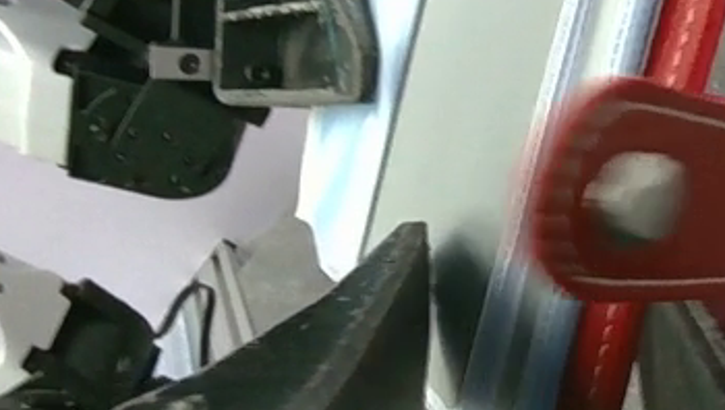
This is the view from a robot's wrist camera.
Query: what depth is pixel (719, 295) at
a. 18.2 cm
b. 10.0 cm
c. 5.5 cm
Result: b
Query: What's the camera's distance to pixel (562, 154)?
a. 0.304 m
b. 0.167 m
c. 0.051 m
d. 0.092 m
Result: d
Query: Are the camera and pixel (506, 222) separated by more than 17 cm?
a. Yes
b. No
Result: b
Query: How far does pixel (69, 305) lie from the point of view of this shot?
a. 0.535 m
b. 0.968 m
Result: a
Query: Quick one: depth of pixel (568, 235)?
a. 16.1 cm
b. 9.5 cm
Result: b
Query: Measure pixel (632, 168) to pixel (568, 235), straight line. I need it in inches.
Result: 0.4 in
